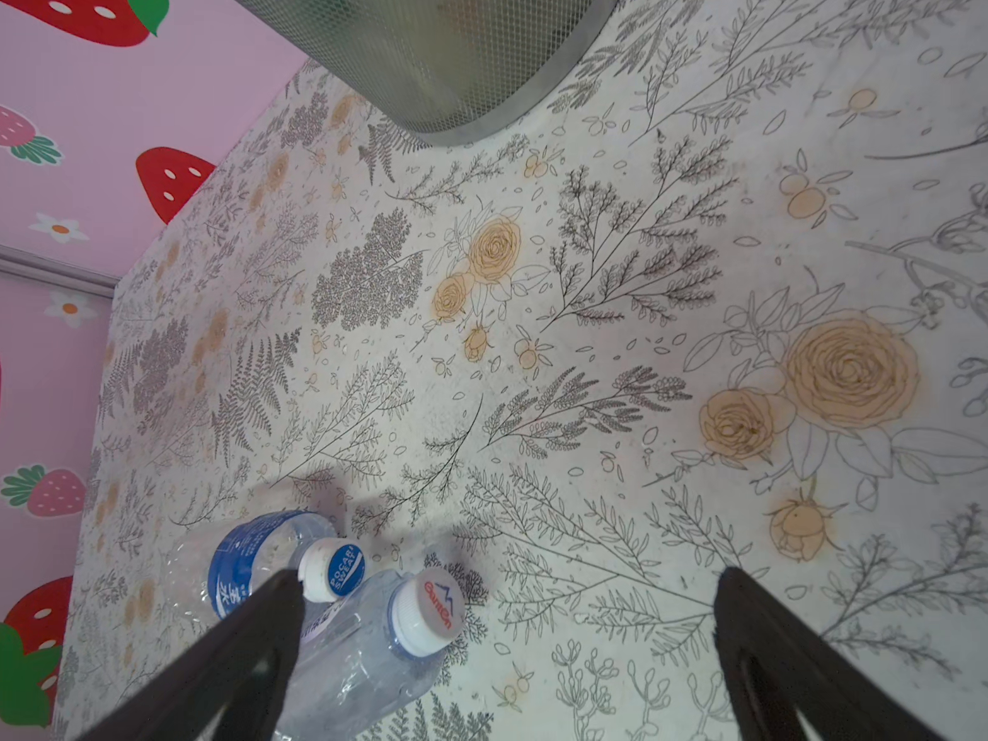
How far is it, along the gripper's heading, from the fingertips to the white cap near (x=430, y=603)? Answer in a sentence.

Along where the gripper points, the separation between its tips and the white cap near (x=430, y=603) is 2.6 inches.

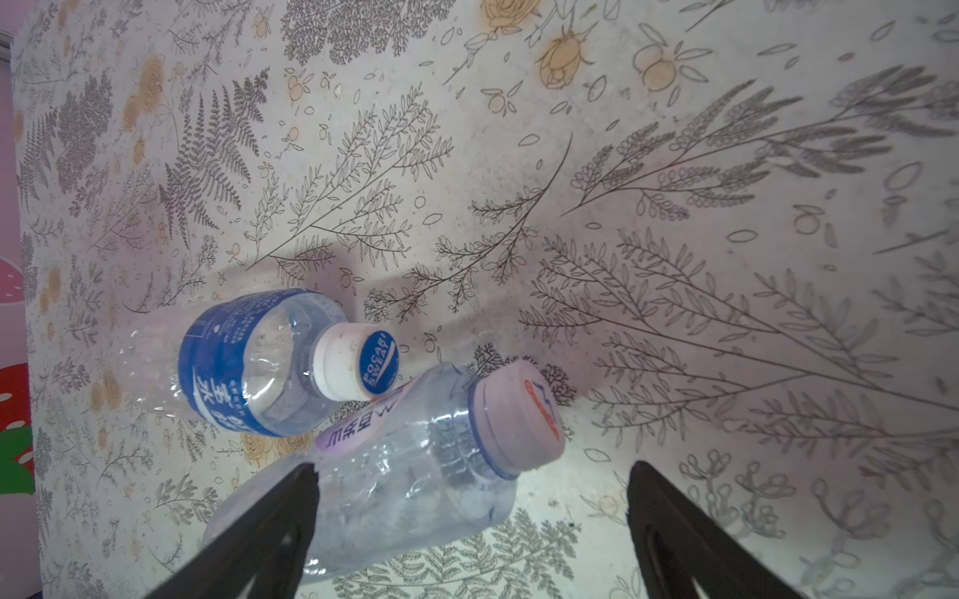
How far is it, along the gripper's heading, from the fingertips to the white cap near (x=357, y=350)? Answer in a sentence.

Along where the gripper points, the separation between its tips and the white cap near (x=357, y=350) is 1.8 inches.

